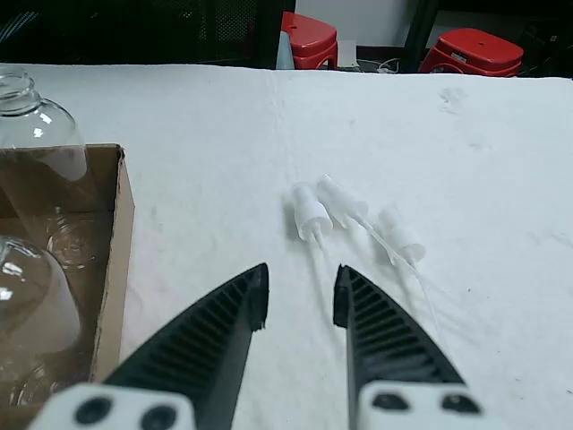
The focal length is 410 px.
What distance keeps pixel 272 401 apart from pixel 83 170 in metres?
0.173

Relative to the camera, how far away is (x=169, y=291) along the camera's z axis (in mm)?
271

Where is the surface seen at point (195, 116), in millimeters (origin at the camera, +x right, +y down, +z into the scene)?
(-88, -96, 418)

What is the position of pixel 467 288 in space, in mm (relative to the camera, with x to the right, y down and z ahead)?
(134, 57, 293)

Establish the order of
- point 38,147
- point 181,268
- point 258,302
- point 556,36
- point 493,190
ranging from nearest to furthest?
point 258,302 → point 38,147 → point 181,268 → point 493,190 → point 556,36

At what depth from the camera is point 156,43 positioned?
0.614m

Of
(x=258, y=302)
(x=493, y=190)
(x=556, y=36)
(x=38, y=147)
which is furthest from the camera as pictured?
(x=556, y=36)

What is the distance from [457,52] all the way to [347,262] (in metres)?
1.244

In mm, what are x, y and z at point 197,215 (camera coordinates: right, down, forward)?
(-67, 5, 321)

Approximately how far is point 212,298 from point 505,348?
0.752ft

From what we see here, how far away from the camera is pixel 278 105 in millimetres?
446

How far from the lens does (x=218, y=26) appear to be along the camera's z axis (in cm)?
61.3

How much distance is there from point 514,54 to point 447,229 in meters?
1.227

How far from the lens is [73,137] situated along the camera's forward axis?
0.224m

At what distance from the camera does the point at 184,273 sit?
0.281 metres

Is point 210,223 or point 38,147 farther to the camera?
point 210,223

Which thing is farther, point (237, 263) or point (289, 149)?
point (289, 149)

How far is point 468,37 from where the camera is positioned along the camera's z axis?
1355 millimetres

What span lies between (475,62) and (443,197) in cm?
110.9

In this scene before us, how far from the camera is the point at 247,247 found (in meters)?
0.301

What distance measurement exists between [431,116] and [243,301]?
405 mm

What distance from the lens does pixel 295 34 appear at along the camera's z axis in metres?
1.236

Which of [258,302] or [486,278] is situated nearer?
[258,302]
